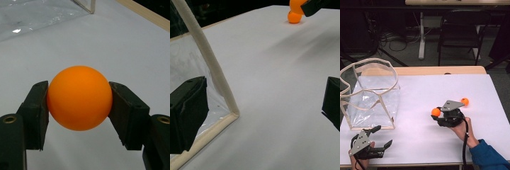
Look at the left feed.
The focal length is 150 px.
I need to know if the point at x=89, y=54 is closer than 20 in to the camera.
Yes
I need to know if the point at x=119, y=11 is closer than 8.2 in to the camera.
No
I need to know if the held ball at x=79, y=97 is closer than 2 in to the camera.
No
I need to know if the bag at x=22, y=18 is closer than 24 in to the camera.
Yes
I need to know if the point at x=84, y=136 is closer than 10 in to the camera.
Yes
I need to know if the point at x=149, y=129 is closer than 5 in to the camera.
Yes
